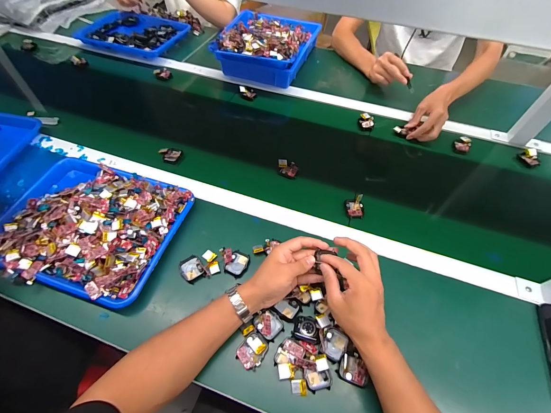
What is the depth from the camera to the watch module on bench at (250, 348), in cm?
42.6
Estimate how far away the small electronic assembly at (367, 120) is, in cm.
74.9
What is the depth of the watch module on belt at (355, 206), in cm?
57.7
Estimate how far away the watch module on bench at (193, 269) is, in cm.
49.9
